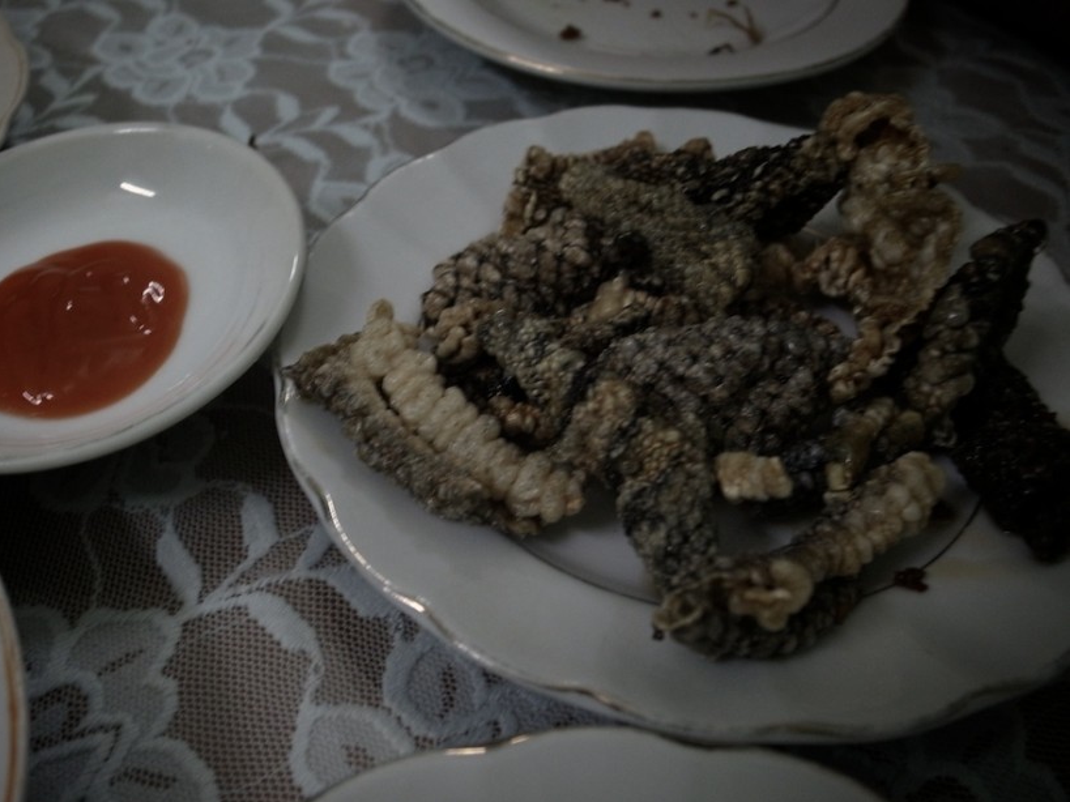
the dark charred fried piece seen at column 431, row 431 width ... 3.2 cm
the dark charred fried piece seen at column 431, row 431 longest visible dimension ... 8.8 cm
the dark charred fried piece seen at column 431, row 431/the plate with food scraps seen at column 592, row 784 farther from lens ... the dark charred fried piece
